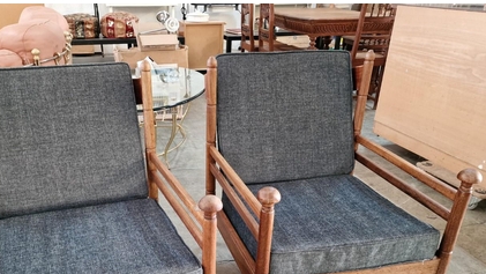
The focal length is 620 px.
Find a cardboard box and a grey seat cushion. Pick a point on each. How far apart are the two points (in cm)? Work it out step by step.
Cardboard box: pixel (154, 54), depth ~ 371.1 cm
Grey seat cushion: pixel (82, 268), depth ~ 171.9 cm
Gap across the image ~ 112.6 cm
Depth gap = 371.1 - 171.9 = 199.2 cm
Total distance = sqrt(gap across the image**2 + depth gap**2) = sqrt(112.6**2 + 199.2**2) = 228.8 cm
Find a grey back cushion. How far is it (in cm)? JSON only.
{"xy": [51, 135], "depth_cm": 196.9}
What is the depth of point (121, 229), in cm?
189.6
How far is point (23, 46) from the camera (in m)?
3.176
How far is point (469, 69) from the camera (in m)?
2.662
